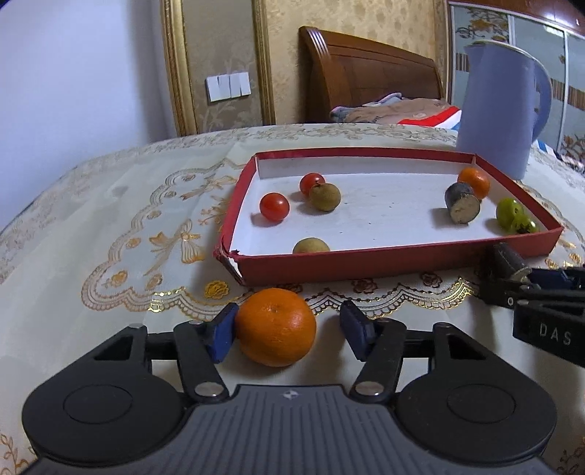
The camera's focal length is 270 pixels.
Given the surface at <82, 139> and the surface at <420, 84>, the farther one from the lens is the surface at <420, 84>.
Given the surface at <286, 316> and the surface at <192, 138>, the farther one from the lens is the surface at <192, 138>.
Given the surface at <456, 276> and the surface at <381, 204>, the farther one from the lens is the surface at <381, 204>.
